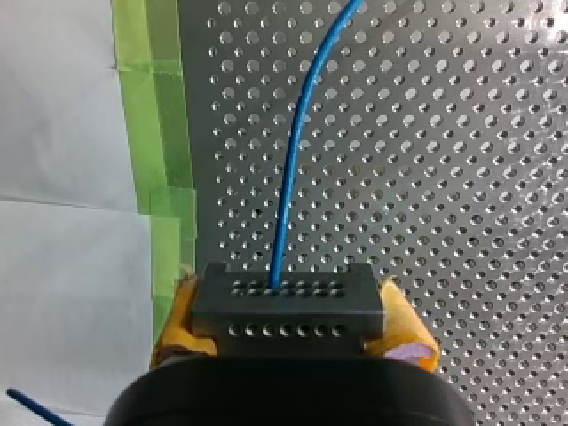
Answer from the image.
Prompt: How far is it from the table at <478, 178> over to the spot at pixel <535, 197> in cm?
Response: 4.8 centimetres

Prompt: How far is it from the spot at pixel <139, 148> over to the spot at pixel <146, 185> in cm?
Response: 3.2 centimetres

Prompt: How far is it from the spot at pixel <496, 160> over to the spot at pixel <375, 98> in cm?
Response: 10.7 centimetres

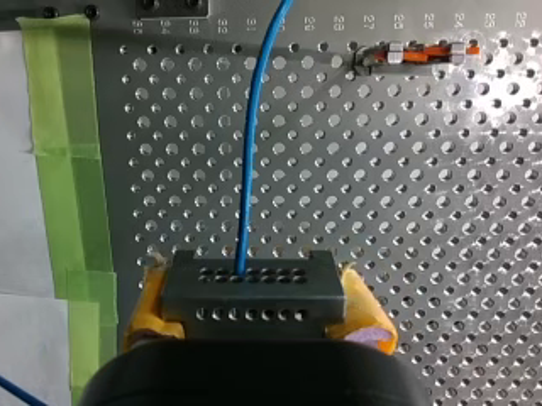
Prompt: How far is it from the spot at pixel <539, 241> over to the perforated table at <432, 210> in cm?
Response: 8.4 centimetres

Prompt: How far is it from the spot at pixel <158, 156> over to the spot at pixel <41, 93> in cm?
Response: 9.6 centimetres

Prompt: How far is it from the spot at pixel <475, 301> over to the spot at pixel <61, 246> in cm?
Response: 32.7 centimetres

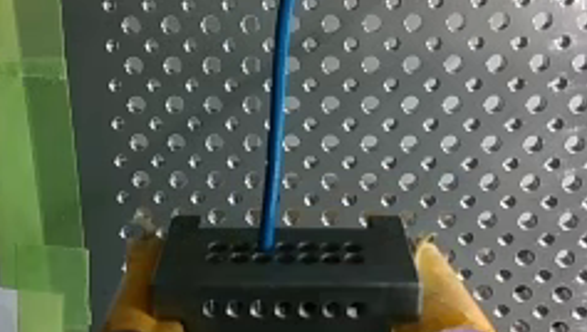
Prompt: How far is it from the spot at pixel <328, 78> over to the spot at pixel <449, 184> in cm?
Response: 8.4 centimetres

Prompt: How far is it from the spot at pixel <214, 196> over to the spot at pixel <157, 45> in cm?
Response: 8.3 centimetres

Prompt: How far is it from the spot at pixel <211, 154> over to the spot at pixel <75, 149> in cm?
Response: 7.2 centimetres

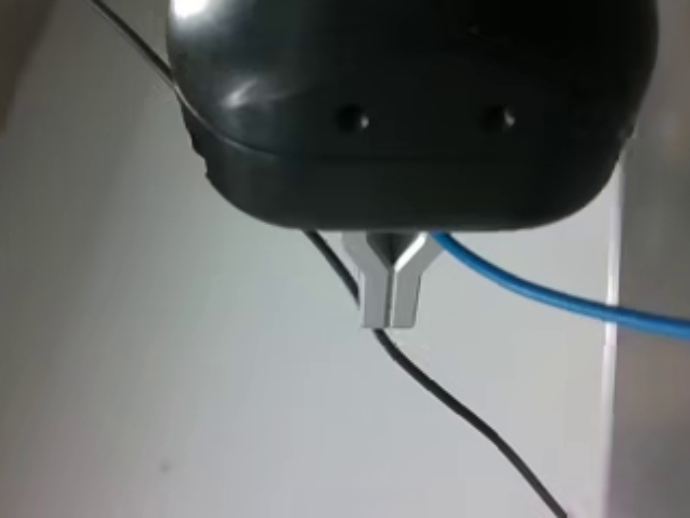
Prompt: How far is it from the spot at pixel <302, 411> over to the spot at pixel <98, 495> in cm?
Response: 46.5 centimetres

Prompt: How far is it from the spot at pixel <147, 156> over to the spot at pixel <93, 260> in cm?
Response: 29.9 centimetres

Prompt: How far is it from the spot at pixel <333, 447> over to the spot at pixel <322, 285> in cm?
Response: 29.9 centimetres

